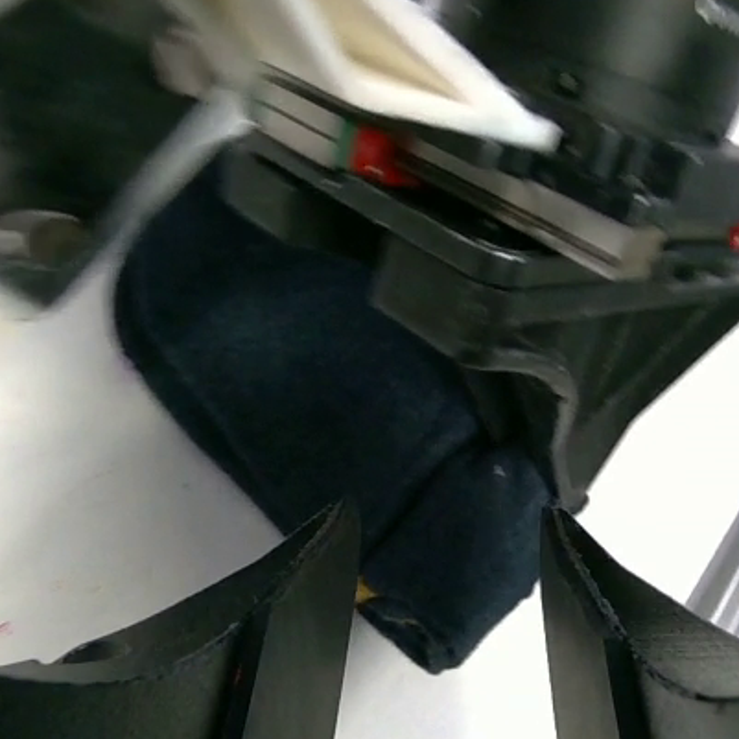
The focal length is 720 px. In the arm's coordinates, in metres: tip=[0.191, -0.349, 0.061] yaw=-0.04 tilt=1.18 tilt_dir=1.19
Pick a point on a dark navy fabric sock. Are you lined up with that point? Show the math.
Dark navy fabric sock: at (308, 393)
Going straight down, the gripper lands at: (331, 526)
Error right in the image ≈ -0.013 m
Error up in the image ≈ 0.031 m
Image right, in the arm's axes = (cos(yaw), sin(yaw)) = (cos(-0.04), sin(-0.04)) = (0.999, -0.040)
Image up, in the arm's axes = (-sin(yaw), cos(yaw)) = (0.040, 0.999)
Move = error right * image right + error up * image up = -0.013 * (0.999, -0.040) + 0.031 * (0.040, 0.999) = (-0.012, 0.031) m
Target = tip + move = (0.191, -0.349) + (-0.012, 0.031) = (0.179, -0.318) m
Distance to move = sqrt((-0.012)^2 + 0.031^2) = 0.033 m
Lined up (within 0.02 m)? 0.033 >= 0.02, so no
